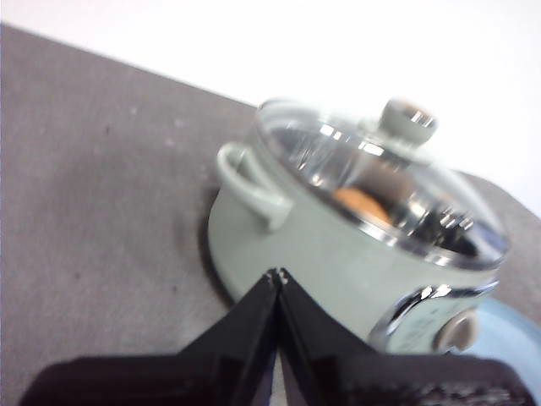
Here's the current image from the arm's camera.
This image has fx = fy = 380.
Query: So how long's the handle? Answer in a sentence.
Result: The longest visible dimension of the handle is 71 millimeters.
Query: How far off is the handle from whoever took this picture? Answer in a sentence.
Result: The range from the camera to the handle is 250 millimeters.
